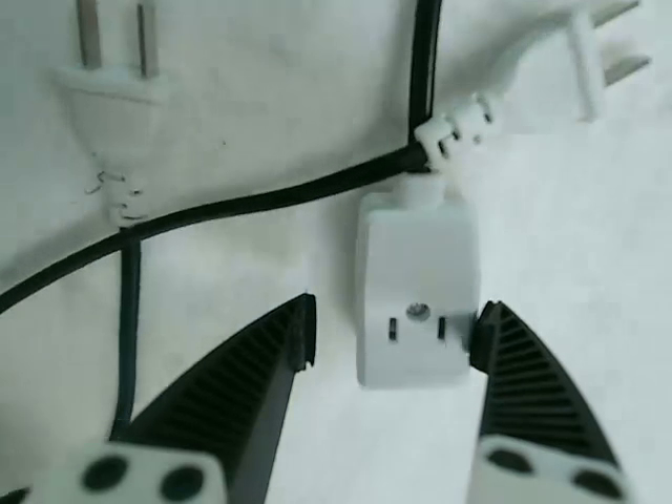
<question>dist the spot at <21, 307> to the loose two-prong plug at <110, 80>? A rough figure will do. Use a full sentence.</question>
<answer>Measured in 3D, the distance from the spot at <21, 307> to the loose two-prong plug at <110, 80> is 3 inches.</answer>
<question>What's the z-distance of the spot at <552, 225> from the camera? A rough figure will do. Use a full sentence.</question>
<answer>From the lens, the spot at <552, 225> is about 5 inches away.</answer>
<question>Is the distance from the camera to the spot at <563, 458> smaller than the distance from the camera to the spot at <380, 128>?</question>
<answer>yep</answer>
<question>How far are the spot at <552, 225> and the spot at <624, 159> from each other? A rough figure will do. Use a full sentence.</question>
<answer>The direct distance between the spot at <552, 225> and the spot at <624, 159> works out to 1 inch.</answer>
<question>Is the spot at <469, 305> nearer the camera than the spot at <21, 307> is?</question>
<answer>yep</answer>
